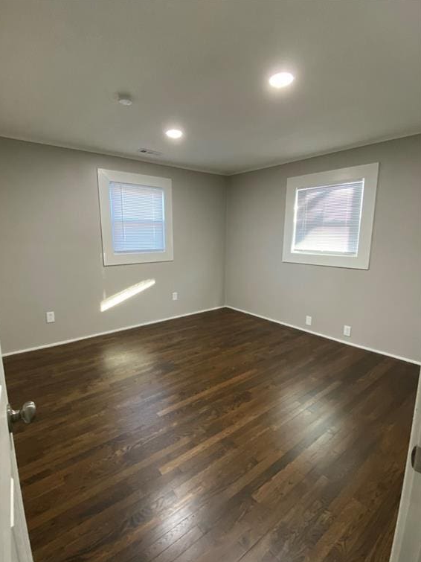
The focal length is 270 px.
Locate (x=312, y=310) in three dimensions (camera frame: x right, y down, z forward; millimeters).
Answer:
(1410, 415, 3730)

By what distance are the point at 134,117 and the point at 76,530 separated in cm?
278

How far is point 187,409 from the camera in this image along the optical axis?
7.02 feet

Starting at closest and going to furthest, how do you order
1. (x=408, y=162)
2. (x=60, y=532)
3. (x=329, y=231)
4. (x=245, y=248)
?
1. (x=60, y=532)
2. (x=408, y=162)
3. (x=329, y=231)
4. (x=245, y=248)

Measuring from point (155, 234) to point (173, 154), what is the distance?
113 centimetres

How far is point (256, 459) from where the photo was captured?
1670 mm

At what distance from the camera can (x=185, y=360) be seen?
2.96m

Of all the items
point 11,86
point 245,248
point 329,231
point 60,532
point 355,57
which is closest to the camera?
point 60,532

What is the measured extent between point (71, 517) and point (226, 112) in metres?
2.83

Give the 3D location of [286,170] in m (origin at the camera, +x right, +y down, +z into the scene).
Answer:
(1.08, -1.56, 3.82)

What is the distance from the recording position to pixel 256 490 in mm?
1475

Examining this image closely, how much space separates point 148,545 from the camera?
121 cm

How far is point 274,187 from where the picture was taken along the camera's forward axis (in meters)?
4.00

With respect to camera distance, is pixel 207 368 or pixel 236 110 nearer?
pixel 236 110

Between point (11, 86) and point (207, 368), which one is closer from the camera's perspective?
point (11, 86)

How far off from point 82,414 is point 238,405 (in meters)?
1.23

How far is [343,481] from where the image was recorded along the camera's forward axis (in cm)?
154

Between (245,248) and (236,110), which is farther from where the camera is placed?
(245,248)

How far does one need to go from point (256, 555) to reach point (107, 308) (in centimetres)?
309

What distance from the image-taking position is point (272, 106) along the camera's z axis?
6.84 ft

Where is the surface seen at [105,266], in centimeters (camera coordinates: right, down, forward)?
(-140, -19, 358)

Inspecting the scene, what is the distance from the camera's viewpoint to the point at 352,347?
10.8 feet

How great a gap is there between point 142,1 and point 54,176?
2.44 m
